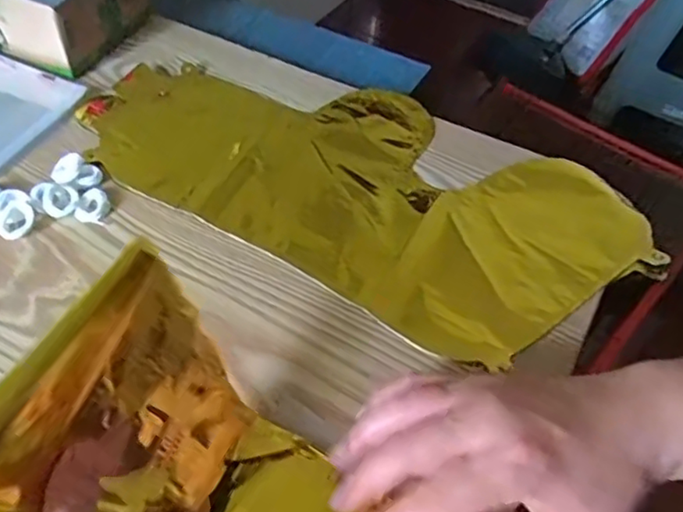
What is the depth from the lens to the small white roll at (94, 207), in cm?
45.9
